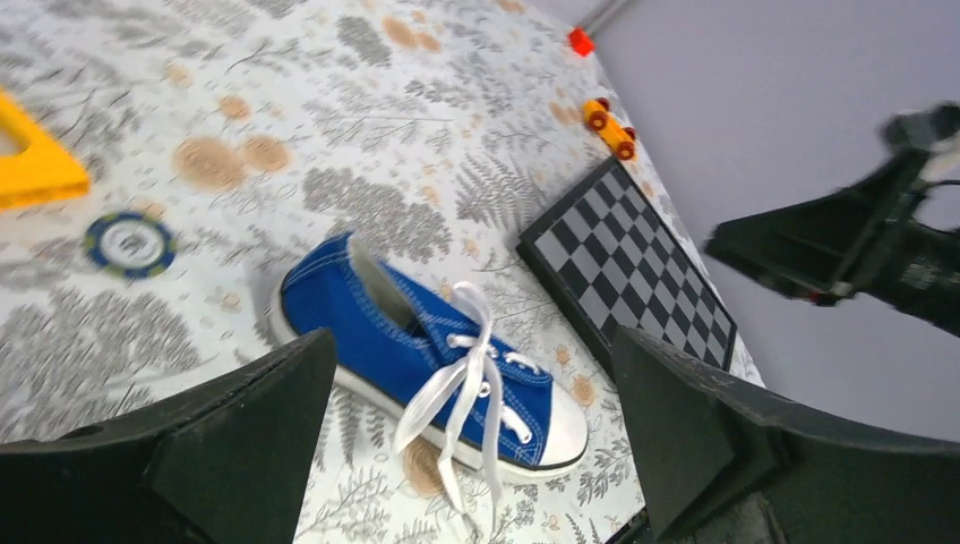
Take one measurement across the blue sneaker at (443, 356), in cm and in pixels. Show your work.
Physical span ≈ 9.0 cm
Edges: (390, 413), (489, 308)
Span in the image = √((489 - 390)² + (413 - 308)²) = 144 px
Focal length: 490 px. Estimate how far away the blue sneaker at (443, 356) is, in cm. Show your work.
Distance from the camera = focal length · physical span / span in the image = 490 · 9.0 / 144 = 30.6 cm
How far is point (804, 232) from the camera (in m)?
0.32
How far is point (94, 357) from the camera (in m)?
0.23
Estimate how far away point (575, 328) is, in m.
0.48
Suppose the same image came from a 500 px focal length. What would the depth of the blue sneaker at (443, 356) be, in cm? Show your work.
Distance from the camera = focal length · physical span / span in the image = 500 · 9.0 / 144 = 31.2 cm
